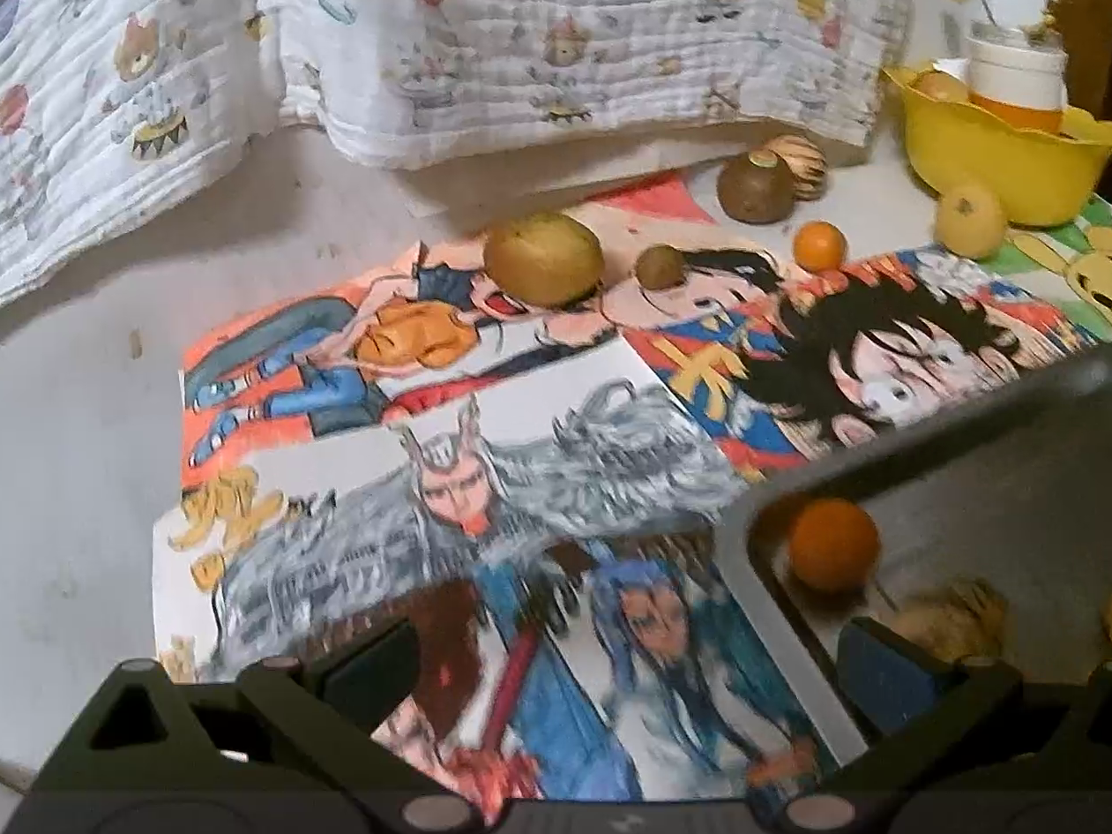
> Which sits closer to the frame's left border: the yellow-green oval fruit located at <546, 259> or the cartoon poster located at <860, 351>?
the yellow-green oval fruit
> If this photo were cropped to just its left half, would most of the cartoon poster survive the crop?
no
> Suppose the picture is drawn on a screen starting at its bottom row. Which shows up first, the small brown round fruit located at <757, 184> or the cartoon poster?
the cartoon poster
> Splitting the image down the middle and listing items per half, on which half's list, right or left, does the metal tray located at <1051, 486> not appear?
left
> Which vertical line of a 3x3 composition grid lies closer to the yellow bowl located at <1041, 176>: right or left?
right
